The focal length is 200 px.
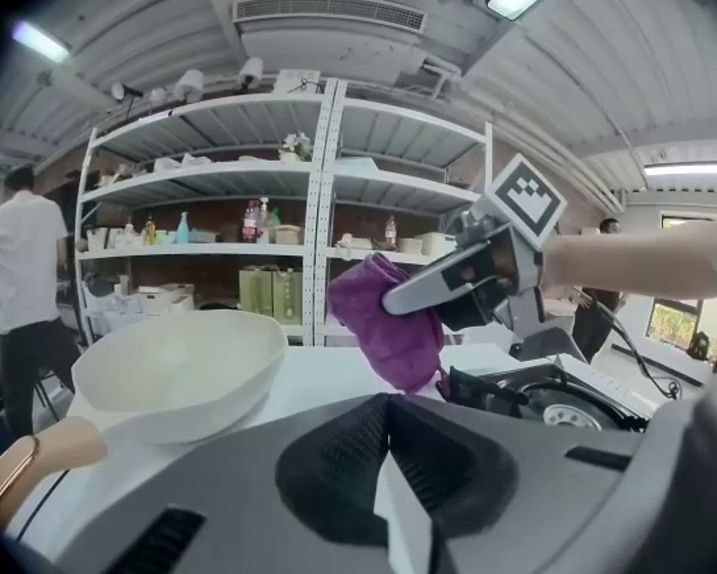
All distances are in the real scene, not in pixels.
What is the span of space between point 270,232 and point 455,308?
1.107 m

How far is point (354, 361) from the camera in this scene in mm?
397

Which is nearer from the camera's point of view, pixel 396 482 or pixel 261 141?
pixel 396 482

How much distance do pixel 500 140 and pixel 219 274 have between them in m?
3.181

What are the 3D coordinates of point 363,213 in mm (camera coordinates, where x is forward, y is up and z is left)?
(1611, 608, -37)

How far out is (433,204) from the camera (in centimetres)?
136.5

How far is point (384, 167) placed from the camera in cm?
158.0

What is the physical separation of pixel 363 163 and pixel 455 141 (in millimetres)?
738

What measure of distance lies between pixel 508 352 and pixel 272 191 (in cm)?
227.7

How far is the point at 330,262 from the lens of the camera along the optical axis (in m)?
1.636

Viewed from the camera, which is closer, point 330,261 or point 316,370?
point 316,370

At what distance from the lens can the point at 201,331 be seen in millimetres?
334

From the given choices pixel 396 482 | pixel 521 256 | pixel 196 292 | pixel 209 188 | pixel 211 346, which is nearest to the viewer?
pixel 521 256

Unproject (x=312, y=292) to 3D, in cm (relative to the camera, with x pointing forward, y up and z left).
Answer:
(102.8, -3.0, 23.9)

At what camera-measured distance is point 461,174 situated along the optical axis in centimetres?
168.5

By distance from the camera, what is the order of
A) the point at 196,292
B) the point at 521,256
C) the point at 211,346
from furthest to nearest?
the point at 196,292
the point at 211,346
the point at 521,256

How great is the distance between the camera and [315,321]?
1.060 meters

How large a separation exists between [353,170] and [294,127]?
0.684m

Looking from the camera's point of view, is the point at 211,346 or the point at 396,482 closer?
the point at 396,482

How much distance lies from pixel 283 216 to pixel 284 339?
1509mm

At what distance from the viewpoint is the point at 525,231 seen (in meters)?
0.122

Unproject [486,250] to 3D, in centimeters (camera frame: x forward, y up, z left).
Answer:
(14.2, 3.1, -10.3)

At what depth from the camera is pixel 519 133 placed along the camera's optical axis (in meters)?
1.377
